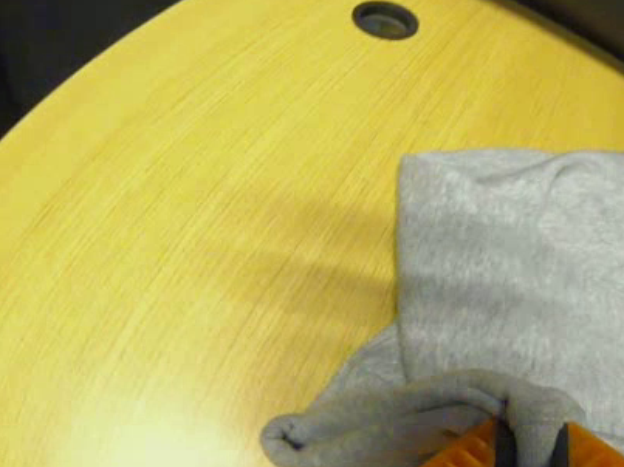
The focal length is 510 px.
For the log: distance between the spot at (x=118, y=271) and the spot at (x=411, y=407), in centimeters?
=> About 16.0 centimeters.
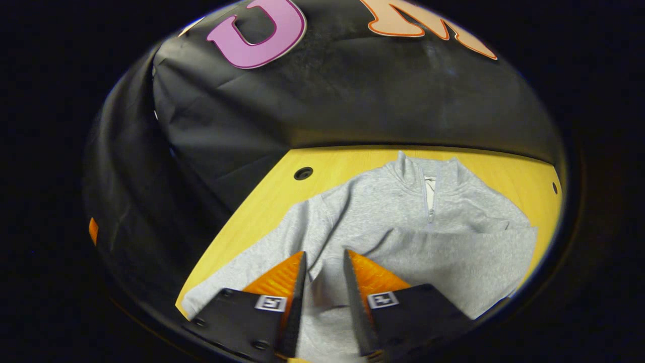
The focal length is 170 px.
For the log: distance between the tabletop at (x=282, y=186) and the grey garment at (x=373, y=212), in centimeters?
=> About 24.8 centimeters.
